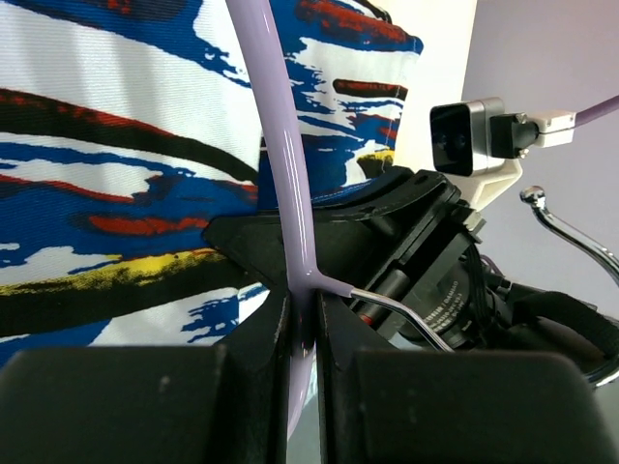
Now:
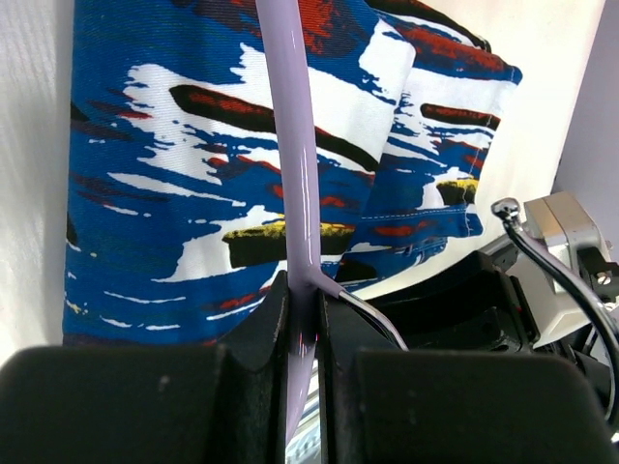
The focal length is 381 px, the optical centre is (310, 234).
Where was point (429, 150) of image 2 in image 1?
[347, 126]
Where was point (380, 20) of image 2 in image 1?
out of view
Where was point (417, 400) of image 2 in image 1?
on the gripper
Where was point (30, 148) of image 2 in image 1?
out of view
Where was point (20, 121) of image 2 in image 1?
out of view
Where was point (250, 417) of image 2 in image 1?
on the gripper
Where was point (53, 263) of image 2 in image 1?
out of view
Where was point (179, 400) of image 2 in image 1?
on the gripper
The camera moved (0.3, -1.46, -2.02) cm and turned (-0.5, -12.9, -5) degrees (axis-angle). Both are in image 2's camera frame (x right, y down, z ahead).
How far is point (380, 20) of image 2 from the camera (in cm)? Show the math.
Same point in image 1: out of view, so can't triangulate
Depth ~ 19.9 cm
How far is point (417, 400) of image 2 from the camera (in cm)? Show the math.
Same point in image 1: it moves with the camera, so can't triangulate
Depth ~ 3.2 cm
